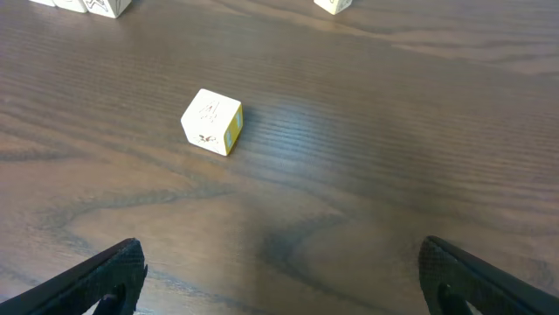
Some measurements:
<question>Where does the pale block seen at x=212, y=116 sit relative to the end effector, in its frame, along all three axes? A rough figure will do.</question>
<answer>Left 4 cm, then up 2 cm, then forward 11 cm.</answer>
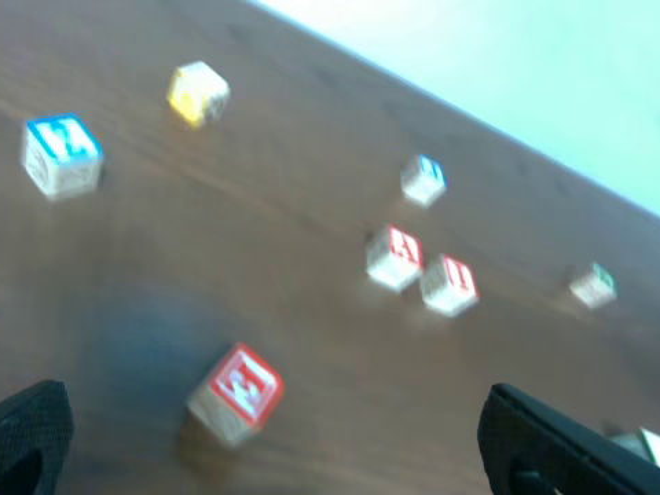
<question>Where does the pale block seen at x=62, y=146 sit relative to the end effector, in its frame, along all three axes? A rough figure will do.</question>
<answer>Left 11 cm, then up 2 cm, then forward 17 cm.</answer>
